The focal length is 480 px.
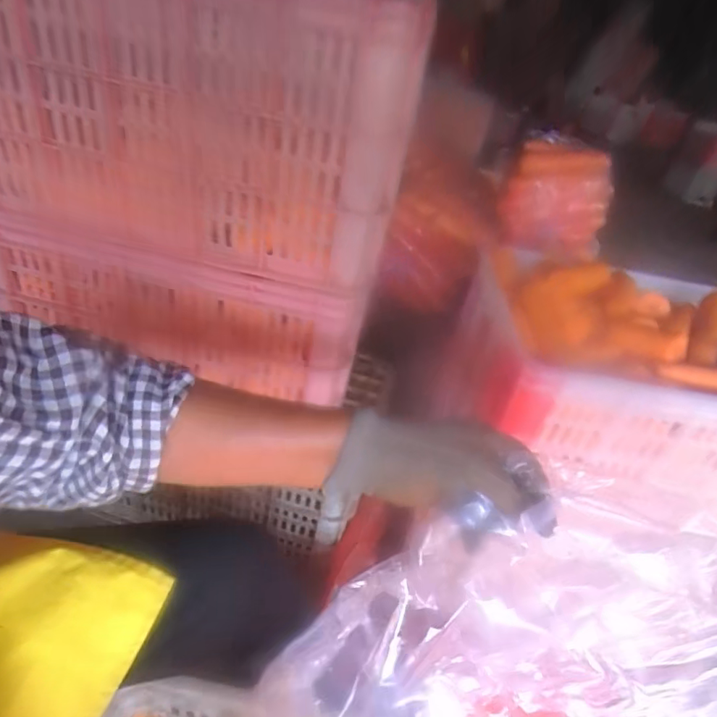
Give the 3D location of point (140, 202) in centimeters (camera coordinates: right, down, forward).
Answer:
(-23.9, -17.1, 52.7)

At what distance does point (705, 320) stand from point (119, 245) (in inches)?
29.80

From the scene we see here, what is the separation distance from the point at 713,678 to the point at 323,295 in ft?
1.48

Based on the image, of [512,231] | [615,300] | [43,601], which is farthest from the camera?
[512,231]

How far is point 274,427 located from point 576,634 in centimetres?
22.2

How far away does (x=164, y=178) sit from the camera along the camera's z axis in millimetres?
503

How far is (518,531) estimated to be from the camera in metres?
0.32

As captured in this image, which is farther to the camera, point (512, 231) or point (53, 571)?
point (512, 231)

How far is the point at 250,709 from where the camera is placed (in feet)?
1.51

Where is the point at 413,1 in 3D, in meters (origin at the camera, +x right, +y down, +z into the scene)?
(0.050, -0.329, 0.443)

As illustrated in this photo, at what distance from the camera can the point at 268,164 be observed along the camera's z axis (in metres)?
0.50

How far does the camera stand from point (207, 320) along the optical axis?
0.59 metres

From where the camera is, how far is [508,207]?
997 millimetres

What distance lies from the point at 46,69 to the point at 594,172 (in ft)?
3.21

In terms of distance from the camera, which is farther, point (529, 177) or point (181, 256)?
point (529, 177)

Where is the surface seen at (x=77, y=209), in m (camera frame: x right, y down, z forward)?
(-0.316, -0.167, 0.538)

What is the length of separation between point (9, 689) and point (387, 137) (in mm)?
580

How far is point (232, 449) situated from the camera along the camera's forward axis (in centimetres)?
32.3

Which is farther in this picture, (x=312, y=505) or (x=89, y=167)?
(x=312, y=505)

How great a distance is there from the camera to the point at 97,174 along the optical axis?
516mm

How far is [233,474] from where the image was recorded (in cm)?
33.6

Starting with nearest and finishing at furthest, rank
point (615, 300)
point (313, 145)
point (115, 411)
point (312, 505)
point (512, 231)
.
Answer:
point (115, 411)
point (313, 145)
point (615, 300)
point (312, 505)
point (512, 231)

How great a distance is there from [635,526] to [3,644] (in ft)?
1.50
